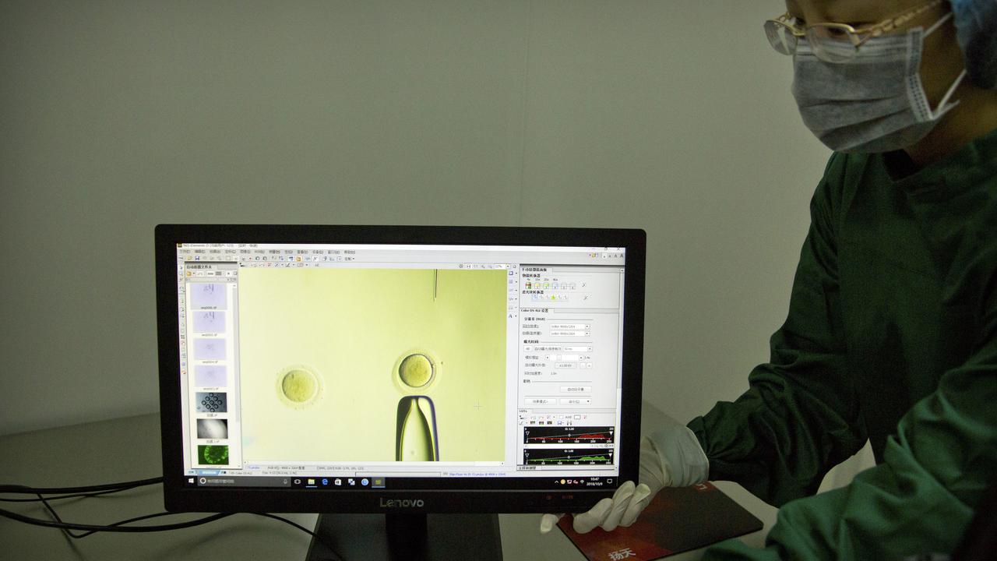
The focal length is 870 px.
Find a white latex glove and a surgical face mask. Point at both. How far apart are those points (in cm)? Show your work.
White latex glove: at (654, 475), depth ~ 86.5 cm
Surgical face mask: at (868, 95), depth ~ 72.5 cm
Gap in the image plane ~ 38.2 cm
Depth gap = 86.5 - 72.5 = 14.0 cm
Total distance = sqrt(gap in the image plane**2 + depth gap**2) = sqrt(38.2**2 + 14.0**2) = 40.7 cm
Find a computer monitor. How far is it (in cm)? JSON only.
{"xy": [399, 372], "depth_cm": 79.4}
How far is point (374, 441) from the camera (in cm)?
79.8
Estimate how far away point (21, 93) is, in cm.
97.2
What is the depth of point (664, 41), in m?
1.25
